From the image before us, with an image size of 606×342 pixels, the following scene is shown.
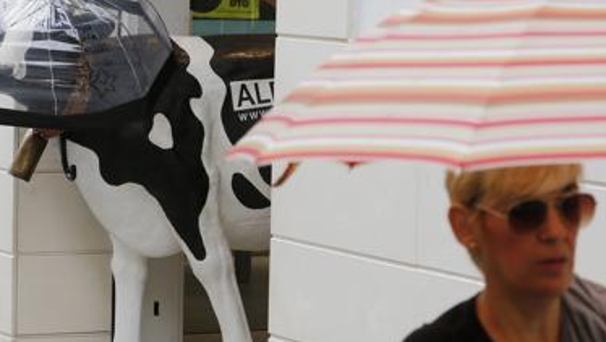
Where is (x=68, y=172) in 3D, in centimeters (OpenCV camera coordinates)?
(-98, 1, 1648)

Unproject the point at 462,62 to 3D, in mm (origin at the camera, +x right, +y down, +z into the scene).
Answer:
(255, -174, 6281)

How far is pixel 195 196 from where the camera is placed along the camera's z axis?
16232 millimetres

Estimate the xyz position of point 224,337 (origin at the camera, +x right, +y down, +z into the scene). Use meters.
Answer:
(-0.33, 0.69, 16.37)

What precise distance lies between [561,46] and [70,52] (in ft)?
29.7

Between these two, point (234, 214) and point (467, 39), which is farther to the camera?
point (234, 214)

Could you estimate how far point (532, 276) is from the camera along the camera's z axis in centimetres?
657

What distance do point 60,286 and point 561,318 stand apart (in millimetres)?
10629

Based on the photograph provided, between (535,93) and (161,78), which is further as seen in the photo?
(161,78)

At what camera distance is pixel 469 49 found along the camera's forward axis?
6321 millimetres

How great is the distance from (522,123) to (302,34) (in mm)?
8016

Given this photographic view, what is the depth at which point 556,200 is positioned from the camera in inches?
259

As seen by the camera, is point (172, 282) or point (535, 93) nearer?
point (535, 93)

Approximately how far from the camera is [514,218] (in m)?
6.60

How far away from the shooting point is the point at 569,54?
20.1ft

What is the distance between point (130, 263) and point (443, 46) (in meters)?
10.3

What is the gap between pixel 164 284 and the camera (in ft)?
57.0

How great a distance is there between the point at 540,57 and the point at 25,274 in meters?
11.1

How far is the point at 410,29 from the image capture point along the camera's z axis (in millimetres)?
6607

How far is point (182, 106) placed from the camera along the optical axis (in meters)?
16.1

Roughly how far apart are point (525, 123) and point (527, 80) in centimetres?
13
